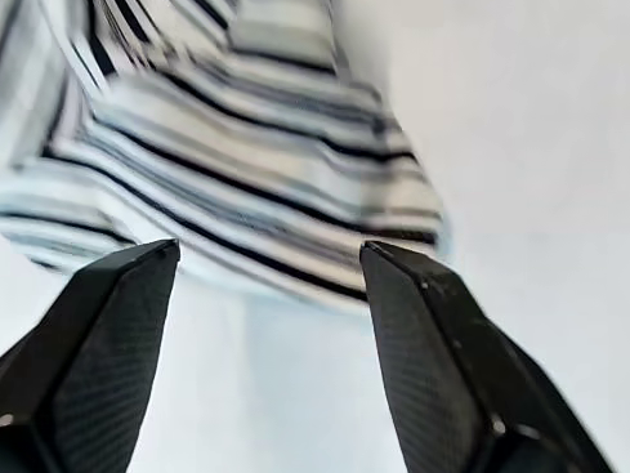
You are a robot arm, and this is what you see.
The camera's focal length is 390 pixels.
> The point at (142, 21) is how far from the point at (438, 299)? Use cm.
Around 15.2 cm.
> What's the distance to the point at (14, 72) from the camera position? Use cm.
Around 15.1 cm.
> Tell me the distance from the camera to the point at (142, 21). Use cm.
Around 14.8 cm.
> the depth at the point at (201, 212)? Use cm.
Around 13.6 cm.
> What's the camera depth reading for the point at (321, 164)? Use cm.
Around 13.4 cm.
